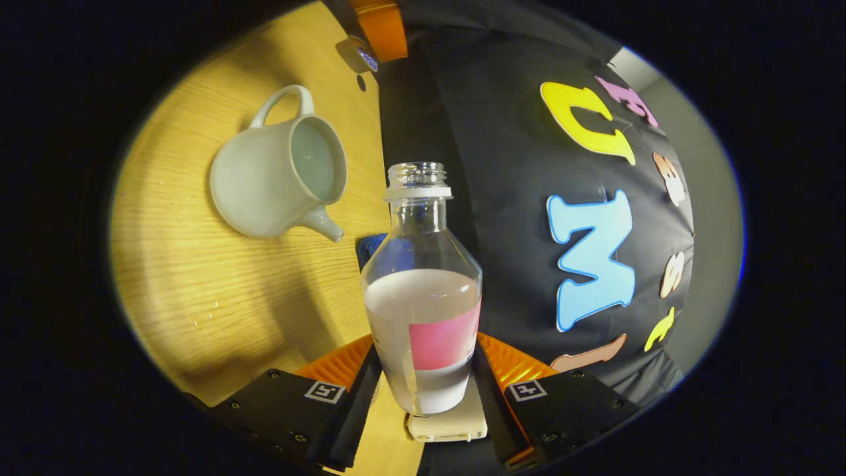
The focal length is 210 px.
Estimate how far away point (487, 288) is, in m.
0.422
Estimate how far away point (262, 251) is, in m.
0.134
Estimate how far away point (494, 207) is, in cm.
40.1
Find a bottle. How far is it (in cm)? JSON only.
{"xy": [421, 273], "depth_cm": 8.7}
